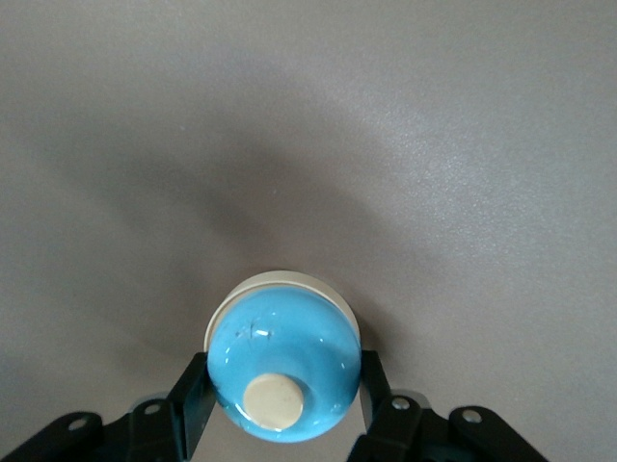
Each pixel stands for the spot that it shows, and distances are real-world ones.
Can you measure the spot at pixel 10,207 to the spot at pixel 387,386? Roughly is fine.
about 0.17 meters
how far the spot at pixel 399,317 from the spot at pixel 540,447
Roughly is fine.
about 0.08 meters
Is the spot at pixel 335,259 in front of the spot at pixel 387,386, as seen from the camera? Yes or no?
no
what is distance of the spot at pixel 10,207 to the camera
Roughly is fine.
about 0.16 meters
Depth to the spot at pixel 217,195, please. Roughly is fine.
about 0.15 meters
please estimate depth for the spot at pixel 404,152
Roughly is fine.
about 0.14 meters
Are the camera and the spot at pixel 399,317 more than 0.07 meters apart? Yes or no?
yes
